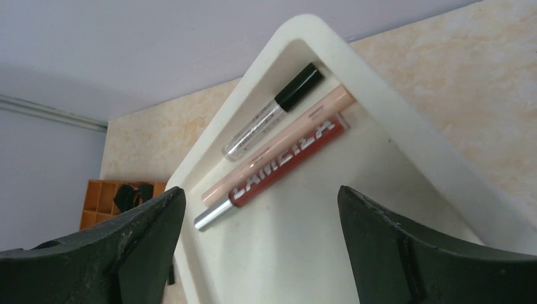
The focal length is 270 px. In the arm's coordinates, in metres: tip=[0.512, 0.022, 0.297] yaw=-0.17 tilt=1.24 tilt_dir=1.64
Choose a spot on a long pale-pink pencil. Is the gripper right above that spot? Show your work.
Long pale-pink pencil: at (338, 99)
Spot straight below the gripper: (293, 199)
Gap right in the image ~ 0.040 m
Gap up in the image ~ 0.053 m
Image right, in the arm's axes = (cos(yaw), sin(yaw)) = (cos(-0.17), sin(-0.17)) = (0.986, -0.169)
Image up, in the arm's axes = (-sin(yaw), cos(yaw)) = (0.169, 0.986)
Move = gap right * image right + gap up * image up = 0.040 * (0.986, -0.169) + 0.053 * (0.169, 0.986) = (0.048, 0.045) m
Target = tip + move = (0.512, 0.022) + (0.048, 0.045) = (0.560, 0.067) m
Distance to move = sqrt(0.048**2 + 0.045**2) = 0.066 m
Lined up (within 0.02 m)? 0.066 >= 0.02, so no
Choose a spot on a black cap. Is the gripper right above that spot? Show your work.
Black cap: at (303, 83)
Spot straight below the gripper: (293, 199)
Gap right in the image ~ 0.017 m
Gap up in the image ~ 0.071 m
Image right, in the arm's axes = (cos(yaw), sin(yaw)) = (cos(-0.17), sin(-0.17)) = (0.986, -0.169)
Image up, in the arm's axes = (-sin(yaw), cos(yaw)) = (0.169, 0.986)
Move = gap right * image right + gap up * image up = 0.017 * (0.986, -0.169) + 0.071 * (0.169, 0.986) = (0.029, 0.067) m
Target = tip + move = (0.512, 0.022) + (0.029, 0.067) = (0.541, 0.089) m
Distance to move = sqrt(0.029**2 + 0.067**2) = 0.073 m
Lined up (within 0.02 m)? 0.073 >= 0.02, so no
